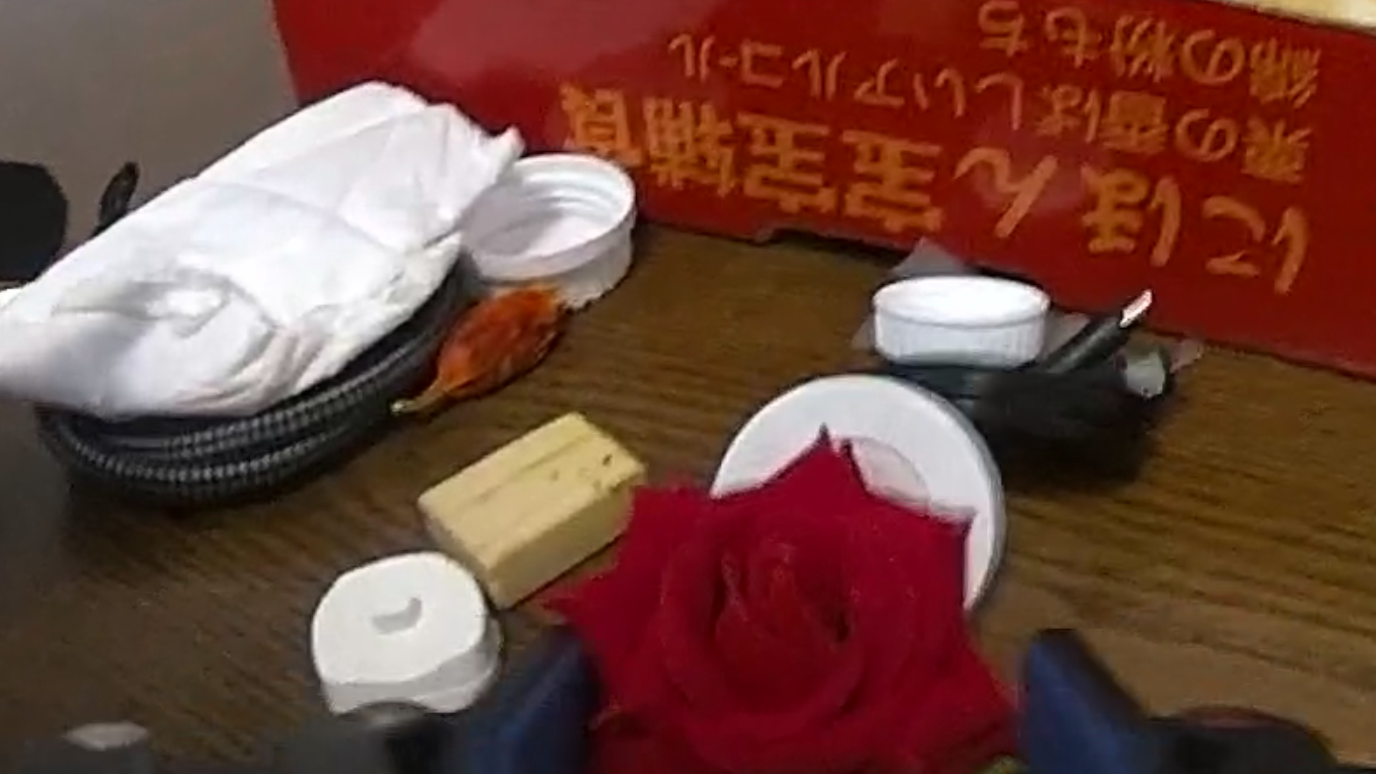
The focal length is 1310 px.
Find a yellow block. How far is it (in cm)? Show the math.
Position in the image: (536, 505)
Edges: (452, 560), (632, 451)
Apparent span = √((632 - 452)² + (560 - 451)²) = 210 px
Real span ≈ 3.4 cm
Distance from the camera = focal length × real span / apparent span = 1310 × 3.4 / 210 = 21.2 cm
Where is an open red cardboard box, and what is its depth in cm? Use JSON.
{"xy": [979, 172], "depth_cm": 23.8}
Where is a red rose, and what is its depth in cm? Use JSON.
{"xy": [790, 627], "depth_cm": 13.2}
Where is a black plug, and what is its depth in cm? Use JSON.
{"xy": [1067, 408], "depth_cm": 20.1}
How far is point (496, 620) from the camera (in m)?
0.19
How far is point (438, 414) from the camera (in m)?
0.23
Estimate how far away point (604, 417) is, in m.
0.23
